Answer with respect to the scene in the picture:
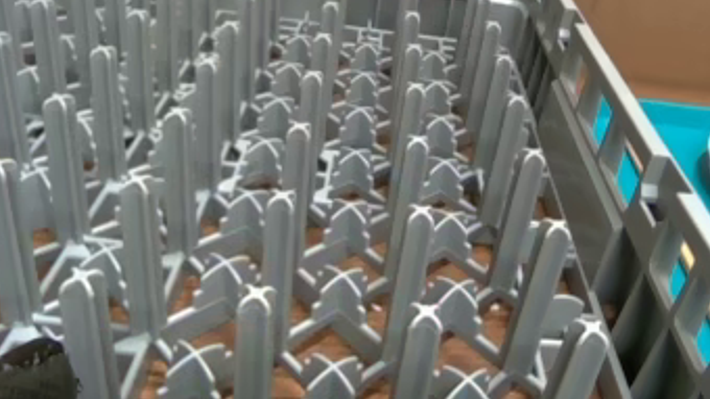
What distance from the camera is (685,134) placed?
514mm

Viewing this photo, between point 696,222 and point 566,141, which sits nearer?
point 696,222

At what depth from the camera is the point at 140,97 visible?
42.3cm

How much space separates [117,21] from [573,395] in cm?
43.9

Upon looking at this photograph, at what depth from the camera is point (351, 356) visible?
31.0 centimetres

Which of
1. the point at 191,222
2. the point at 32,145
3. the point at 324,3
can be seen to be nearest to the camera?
the point at 191,222

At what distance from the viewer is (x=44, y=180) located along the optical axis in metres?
0.34

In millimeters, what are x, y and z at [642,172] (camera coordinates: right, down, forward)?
(132, -12, 303)

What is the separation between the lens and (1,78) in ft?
1.19

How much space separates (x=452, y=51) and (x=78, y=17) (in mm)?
285

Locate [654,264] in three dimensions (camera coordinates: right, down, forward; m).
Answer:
(0.123, 0.027, 0.274)

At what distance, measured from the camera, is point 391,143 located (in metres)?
0.44

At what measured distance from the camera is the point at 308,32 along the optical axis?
554mm

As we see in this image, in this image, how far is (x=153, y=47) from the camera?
0.45 metres

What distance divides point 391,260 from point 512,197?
68 millimetres

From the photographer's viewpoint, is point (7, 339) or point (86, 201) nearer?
point (7, 339)

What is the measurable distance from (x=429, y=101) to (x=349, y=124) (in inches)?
3.35

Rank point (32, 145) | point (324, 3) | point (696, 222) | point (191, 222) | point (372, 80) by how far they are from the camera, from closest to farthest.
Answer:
point (696, 222) → point (191, 222) → point (32, 145) → point (372, 80) → point (324, 3)

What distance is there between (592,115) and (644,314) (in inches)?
5.22

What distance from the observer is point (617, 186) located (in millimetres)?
327

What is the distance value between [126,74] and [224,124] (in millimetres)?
73

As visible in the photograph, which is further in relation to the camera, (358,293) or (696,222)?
(358,293)

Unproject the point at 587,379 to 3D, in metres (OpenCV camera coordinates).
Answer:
(0.073, 0.056, 0.214)
